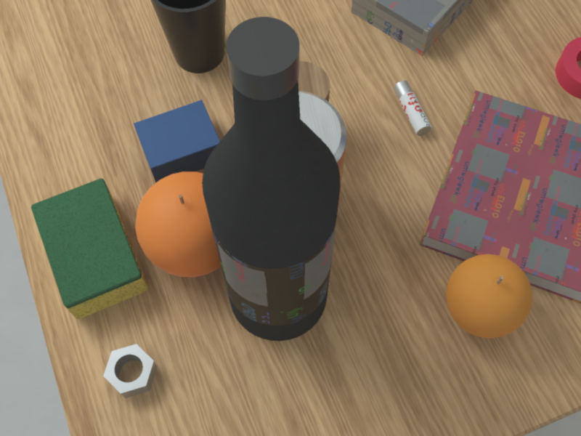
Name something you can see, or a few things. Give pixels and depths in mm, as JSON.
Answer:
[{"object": "bottle", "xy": [271, 190], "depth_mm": 362}, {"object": "battery", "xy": [412, 108], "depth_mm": 627}, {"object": "block", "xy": [177, 139], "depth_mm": 596}, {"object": "sponge", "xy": [88, 248], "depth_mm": 551}]

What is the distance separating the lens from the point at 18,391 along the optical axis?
1177mm

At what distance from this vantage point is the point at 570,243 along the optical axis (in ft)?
1.855

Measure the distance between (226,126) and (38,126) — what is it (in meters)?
0.163

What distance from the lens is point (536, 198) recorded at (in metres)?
0.582

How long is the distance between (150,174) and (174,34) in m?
0.117

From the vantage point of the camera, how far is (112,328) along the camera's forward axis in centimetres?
55.9

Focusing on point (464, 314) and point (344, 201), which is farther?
point (344, 201)

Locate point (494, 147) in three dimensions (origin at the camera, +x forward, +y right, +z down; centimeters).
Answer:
(60.3, 16.7, -5.8)

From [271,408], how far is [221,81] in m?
0.293

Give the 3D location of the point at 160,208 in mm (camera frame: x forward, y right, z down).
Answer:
(523, -92, -6)

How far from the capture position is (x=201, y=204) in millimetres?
524

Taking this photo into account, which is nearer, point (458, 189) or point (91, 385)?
point (91, 385)

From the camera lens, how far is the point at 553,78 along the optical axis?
0.656m

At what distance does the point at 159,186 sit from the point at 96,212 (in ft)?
0.207

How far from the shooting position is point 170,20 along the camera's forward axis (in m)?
0.589

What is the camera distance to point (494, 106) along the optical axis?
620mm

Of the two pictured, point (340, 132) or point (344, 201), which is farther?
point (344, 201)
